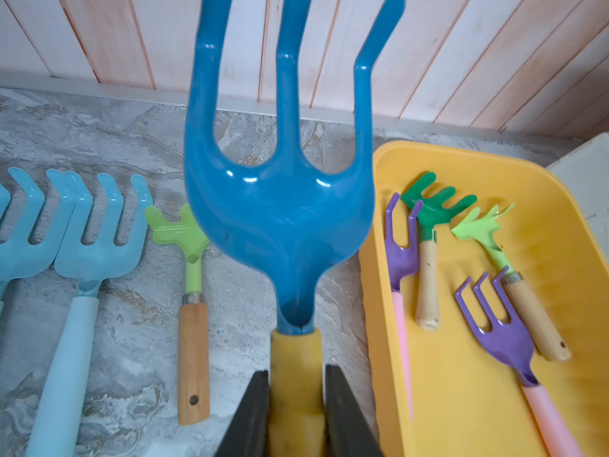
The blue hand rake at (101, 261) is offset from the wooden handle at (192, 313), in the camera's directions, by 8cm to the left, 4cm up and 1cm forward.
direction to move the blue hand rake to reach the pink handle at (558, 430), left or right: right
Toward the pink handle at (558, 430), the wooden handle at (192, 313) must move in the image in this vertical direction: down.
